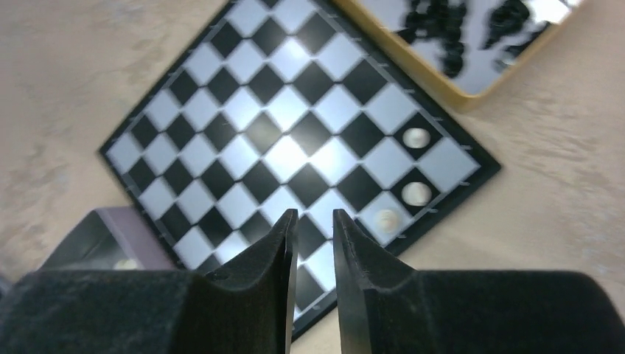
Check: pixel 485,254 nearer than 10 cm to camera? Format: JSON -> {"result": false}
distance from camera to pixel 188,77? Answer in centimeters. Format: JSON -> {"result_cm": 31}
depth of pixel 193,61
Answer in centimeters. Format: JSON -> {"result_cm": 31}
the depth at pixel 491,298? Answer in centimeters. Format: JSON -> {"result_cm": 3}
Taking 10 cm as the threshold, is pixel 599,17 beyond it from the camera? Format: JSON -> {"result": true}
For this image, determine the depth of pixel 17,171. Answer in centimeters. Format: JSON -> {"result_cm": 40}
